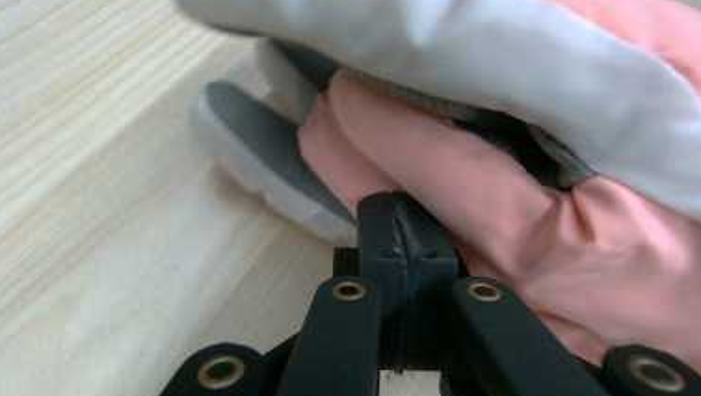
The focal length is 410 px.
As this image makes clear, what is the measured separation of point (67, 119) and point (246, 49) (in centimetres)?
7.4

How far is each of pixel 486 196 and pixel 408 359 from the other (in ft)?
0.12

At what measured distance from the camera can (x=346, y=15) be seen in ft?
0.24

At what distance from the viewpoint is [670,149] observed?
0.235 feet

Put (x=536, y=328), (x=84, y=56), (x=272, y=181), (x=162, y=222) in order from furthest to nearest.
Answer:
1. (x=84, y=56)
2. (x=162, y=222)
3. (x=272, y=181)
4. (x=536, y=328)

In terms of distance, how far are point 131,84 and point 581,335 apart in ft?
0.56

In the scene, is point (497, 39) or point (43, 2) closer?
point (497, 39)

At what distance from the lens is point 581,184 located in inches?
3.14

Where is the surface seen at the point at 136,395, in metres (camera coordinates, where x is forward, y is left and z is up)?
(0.115, 0.061, -0.057)

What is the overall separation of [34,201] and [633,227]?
169 millimetres

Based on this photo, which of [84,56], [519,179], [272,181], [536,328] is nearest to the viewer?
[536,328]

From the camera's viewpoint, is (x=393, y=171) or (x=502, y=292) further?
(x=393, y=171)

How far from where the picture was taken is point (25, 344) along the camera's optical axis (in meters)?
0.12

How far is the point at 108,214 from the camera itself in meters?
0.14

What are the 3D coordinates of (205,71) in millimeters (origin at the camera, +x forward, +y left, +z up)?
(167, 60, 52)

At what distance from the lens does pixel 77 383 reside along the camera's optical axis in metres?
0.11

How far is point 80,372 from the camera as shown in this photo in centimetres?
11.6

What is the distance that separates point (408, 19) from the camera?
7.0cm

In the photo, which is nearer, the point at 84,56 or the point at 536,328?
the point at 536,328

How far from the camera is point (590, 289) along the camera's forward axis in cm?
7.8

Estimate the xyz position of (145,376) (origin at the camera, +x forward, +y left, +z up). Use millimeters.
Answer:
(118, 60, -52)

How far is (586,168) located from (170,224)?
12.4 cm

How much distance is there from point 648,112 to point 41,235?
16.5 centimetres
